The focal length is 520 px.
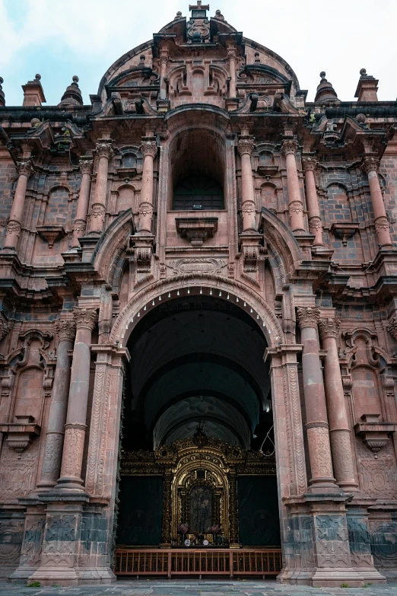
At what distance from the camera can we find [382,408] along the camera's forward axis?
15.1m

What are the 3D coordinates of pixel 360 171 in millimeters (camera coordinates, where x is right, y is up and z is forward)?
(5964, 4637, 18922)

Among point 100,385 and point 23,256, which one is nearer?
point 100,385

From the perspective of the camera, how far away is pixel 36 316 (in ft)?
54.4

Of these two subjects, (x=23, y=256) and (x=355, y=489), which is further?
(x=23, y=256)

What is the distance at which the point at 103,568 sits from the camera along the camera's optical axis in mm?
12305

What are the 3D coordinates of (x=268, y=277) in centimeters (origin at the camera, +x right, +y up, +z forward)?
(216, 63, 1580)

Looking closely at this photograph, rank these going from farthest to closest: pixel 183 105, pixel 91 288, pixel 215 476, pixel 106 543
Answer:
pixel 215 476
pixel 183 105
pixel 91 288
pixel 106 543

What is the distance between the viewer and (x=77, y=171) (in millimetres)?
19375

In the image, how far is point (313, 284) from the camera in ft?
49.5

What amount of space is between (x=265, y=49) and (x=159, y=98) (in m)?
5.64

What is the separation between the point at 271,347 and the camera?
1461 centimetres

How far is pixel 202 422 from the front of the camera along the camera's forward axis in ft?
116

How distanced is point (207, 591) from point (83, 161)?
14.3 m

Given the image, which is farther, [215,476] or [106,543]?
[215,476]

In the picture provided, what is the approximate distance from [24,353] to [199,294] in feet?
18.7

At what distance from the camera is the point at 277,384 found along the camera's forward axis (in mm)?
14250

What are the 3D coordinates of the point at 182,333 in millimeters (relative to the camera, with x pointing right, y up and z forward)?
(-654, -1466, 21594)

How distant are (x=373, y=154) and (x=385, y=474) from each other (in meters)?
11.0

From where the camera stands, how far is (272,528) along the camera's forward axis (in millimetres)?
18953

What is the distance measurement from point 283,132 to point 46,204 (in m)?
8.99

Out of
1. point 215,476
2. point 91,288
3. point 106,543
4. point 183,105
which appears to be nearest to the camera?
point 106,543

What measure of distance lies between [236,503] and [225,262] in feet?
32.7
